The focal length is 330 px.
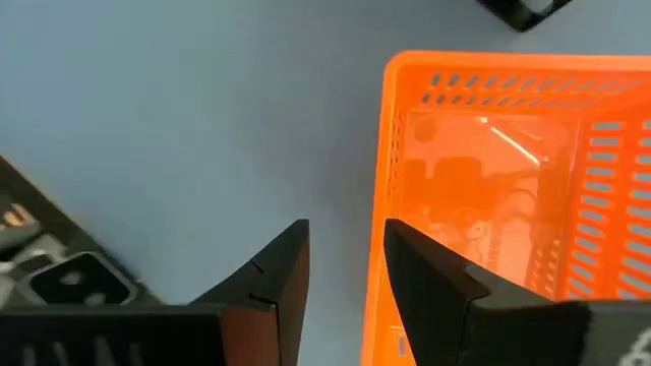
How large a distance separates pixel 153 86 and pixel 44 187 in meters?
0.11

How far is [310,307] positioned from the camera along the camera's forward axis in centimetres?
20.1

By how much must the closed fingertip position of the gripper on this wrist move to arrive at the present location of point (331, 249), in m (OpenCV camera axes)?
(-0.006, 0.020, 0.085)

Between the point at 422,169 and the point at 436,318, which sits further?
the point at 422,169

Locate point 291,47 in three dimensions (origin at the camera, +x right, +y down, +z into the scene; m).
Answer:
(-0.019, -0.078, 0.187)

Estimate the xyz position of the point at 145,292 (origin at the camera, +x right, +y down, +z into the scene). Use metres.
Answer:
(-0.117, 0.070, 0.215)

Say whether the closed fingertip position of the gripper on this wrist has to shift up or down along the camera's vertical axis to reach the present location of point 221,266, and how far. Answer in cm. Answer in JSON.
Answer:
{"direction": "down", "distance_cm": 3.4}

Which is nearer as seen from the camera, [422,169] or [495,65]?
[495,65]

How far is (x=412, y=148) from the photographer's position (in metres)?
0.17

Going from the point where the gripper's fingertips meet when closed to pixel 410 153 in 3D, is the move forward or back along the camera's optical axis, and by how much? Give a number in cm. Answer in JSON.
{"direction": "forward", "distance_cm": 6.6}

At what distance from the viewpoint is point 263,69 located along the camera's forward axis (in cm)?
19.1

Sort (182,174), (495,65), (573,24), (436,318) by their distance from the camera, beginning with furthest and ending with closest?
(182,174) → (573,24) → (495,65) → (436,318)

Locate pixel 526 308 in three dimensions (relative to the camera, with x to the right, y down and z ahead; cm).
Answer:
(2.7, 1.6, 4.3)

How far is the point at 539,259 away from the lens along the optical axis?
0.17 meters

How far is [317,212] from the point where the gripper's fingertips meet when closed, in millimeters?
86

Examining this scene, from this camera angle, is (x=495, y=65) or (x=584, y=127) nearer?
(x=495, y=65)

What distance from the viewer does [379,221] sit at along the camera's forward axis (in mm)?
118

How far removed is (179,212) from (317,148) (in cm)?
10.0

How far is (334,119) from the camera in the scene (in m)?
0.19

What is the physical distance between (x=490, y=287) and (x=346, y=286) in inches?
5.53

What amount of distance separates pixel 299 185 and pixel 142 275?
5.00 inches

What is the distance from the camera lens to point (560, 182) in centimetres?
16.5

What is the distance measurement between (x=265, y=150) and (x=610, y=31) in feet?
0.60

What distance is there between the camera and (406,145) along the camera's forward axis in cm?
17.5

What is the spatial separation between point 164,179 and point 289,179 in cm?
8.4

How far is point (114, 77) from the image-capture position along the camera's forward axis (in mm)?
212

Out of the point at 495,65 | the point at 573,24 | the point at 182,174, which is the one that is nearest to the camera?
the point at 495,65
